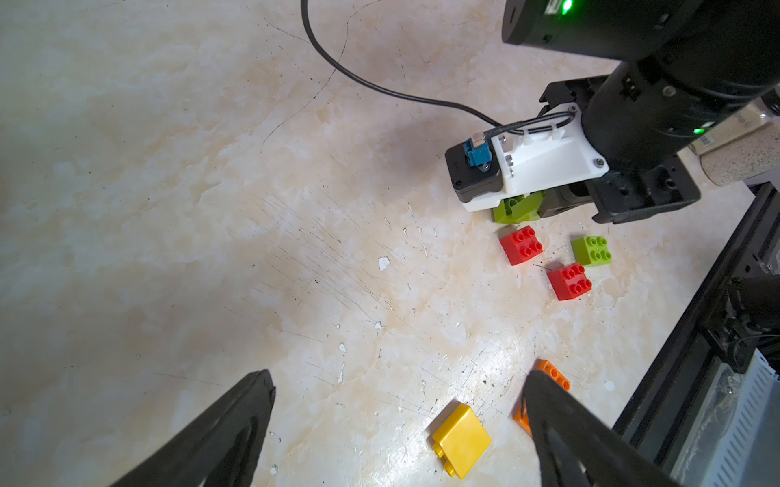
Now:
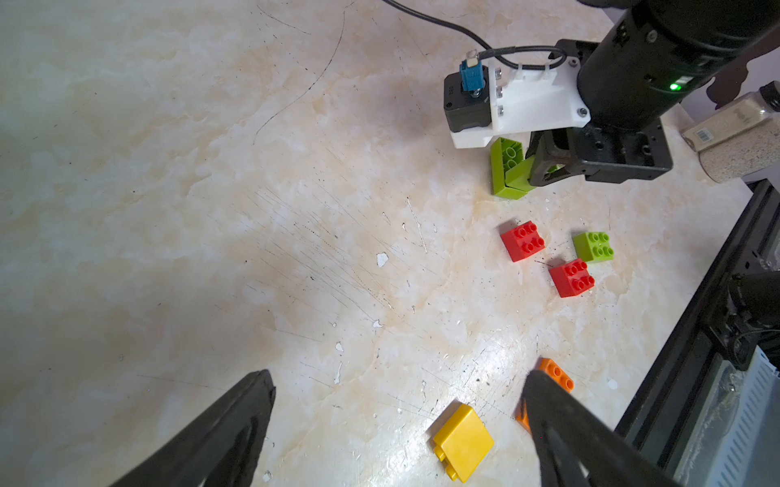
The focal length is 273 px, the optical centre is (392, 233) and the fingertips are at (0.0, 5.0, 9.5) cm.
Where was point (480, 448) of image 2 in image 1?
[477, 446]
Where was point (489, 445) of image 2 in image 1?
[486, 444]
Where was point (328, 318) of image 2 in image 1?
[332, 320]
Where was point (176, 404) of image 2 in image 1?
[189, 400]
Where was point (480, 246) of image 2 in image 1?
[480, 250]
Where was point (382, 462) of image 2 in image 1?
[383, 458]
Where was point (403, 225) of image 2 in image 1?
[404, 230]
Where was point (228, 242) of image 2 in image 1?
[237, 247]
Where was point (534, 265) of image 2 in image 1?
[532, 268]
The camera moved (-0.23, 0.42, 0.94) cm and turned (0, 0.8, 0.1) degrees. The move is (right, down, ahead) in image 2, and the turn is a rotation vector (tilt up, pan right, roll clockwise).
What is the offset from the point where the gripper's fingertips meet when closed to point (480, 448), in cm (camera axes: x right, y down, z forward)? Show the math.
Match in image 1: (477, 446)
Lens distortion: small
Corrected for the turn = (477, 446) rotated by (0, -0.8, -0.1) degrees = (473, 445)
Disparity in x = 473 - 480 = -7 px, too small to triangulate
Depth by eye ≈ 21.9 cm
Right of the camera ≈ 7.0 cm
Down from the camera ≈ 16.2 cm
Offset = (right, down, depth) - fingertips = (7.0, 16.2, 21.9) - (0.0, 5.0, 9.5) = (7.0, 11.2, 12.4) cm
Would the fingertips close on that exact spot? no
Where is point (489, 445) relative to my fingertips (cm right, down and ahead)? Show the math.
Match in image 1: (486, 444)
Lens distortion: small
Corrected for the turn = (486, 444) rotated by (0, -0.8, -0.1) degrees = (482, 443)
Disparity in x = 482 - 489 = -7 px, too small to triangulate
Depth by eye ≈ 22.1 cm
Right of the camera ≈ 7.8 cm
Down from the camera ≈ 16.2 cm
Offset = (right, down, depth) - fingertips = (7.8, 16.2, 22.1) - (0.0, 5.0, 9.5) = (7.8, 11.2, 12.6) cm
Would the fingertips close on that exact spot? no
